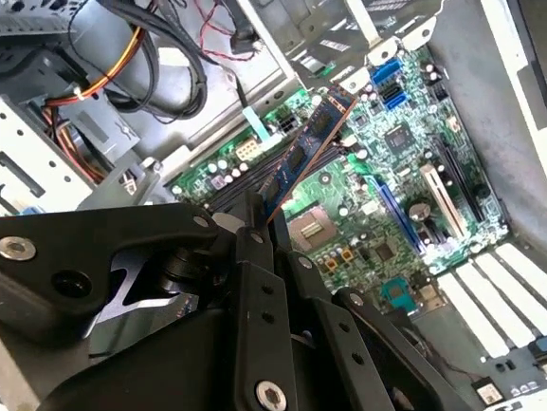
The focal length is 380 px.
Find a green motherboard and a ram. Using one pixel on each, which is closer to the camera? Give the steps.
Green motherboard: at (386, 190), depth ≈ 34.7 cm
Ram: at (307, 155), depth ≈ 13.7 cm
Compare the depths: 13.7 < 34.7
Closer to the camera: ram
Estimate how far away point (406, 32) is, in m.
0.165
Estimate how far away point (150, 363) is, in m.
0.066
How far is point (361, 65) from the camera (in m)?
0.171
